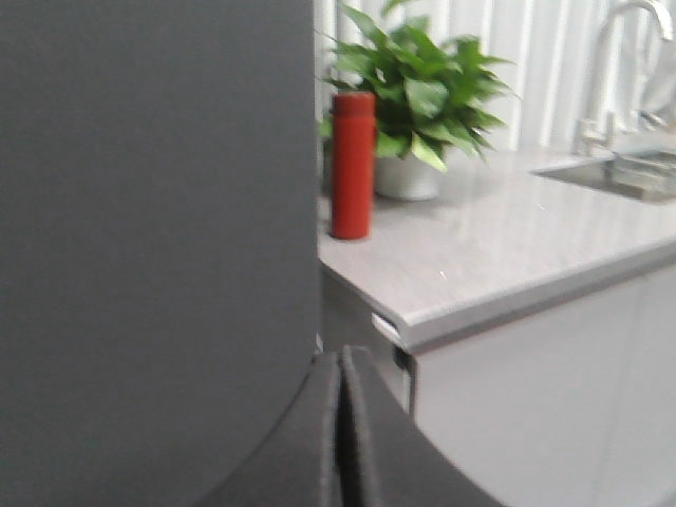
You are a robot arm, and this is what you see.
Depth reading at the counter seen at (x=498, y=254)? I need it in centimeters. Write 'none' for anything that's not in the picture.
Answer: 83.9 cm.
Let me know the depth of the surface at (x=467, y=472). I need it in centimeters.
Answer: 80.1 cm.
Distance, the surface at (x=561, y=395) to the surface at (x=344, y=475)? I need it in centimeters.
Answer: 90.4 cm.
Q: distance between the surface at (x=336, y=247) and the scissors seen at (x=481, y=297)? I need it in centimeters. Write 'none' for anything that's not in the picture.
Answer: none
What's the camera depth reading for the potted plant seen at (x=417, y=95)? I need it in centimeters. Write 'none' for anything that's not in the picture.
Answer: 95.6 cm.
